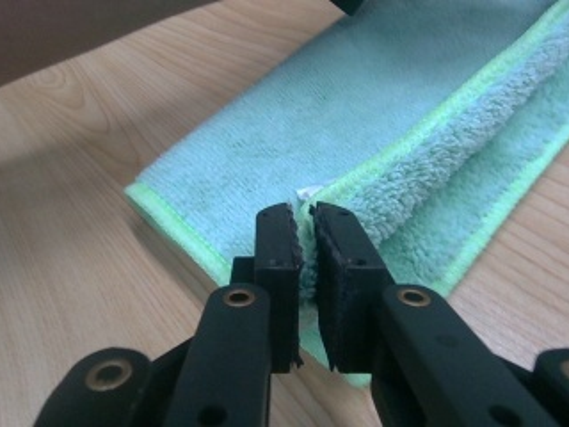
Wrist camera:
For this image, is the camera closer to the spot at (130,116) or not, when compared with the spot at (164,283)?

no

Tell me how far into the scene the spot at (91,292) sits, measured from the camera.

14.8 centimeters

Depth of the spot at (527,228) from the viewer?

13.4 centimeters

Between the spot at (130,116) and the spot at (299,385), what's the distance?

17.4 centimeters

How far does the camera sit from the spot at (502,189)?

12.8 centimeters

